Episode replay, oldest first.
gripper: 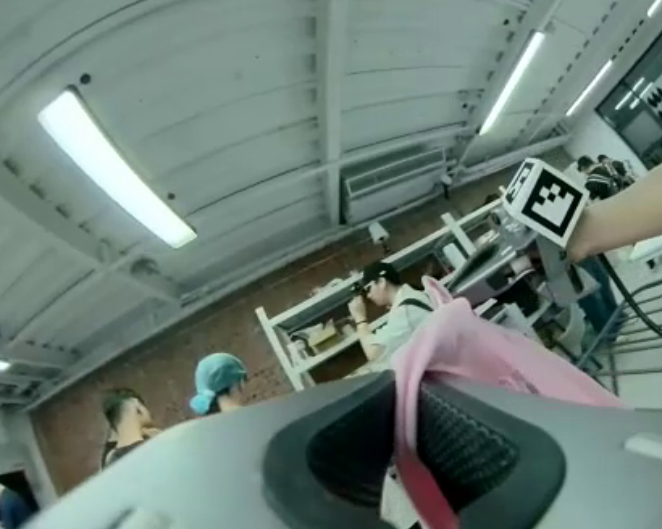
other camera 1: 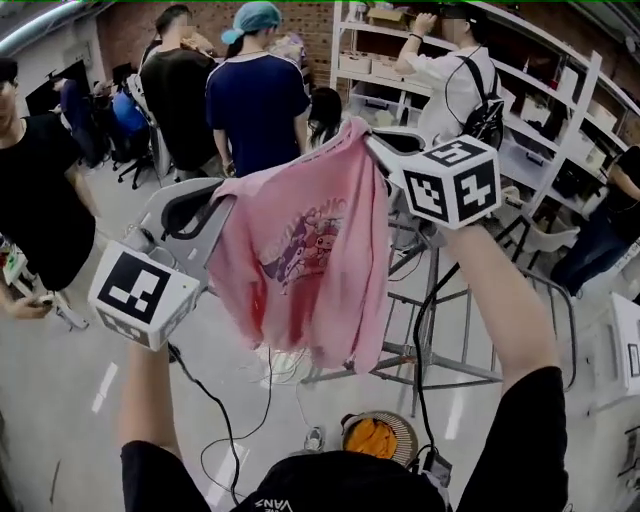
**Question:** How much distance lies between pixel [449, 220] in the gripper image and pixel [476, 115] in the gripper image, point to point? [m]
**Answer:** Somewhere around 1.40 metres.

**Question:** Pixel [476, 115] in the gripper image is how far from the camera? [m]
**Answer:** Roughly 2.19 metres.

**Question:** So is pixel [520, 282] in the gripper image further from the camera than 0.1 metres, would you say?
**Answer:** Yep

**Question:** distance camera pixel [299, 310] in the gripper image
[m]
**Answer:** Around 2.01 metres.

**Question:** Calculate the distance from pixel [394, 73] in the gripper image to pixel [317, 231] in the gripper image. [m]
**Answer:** Best guess: 1.85 metres.

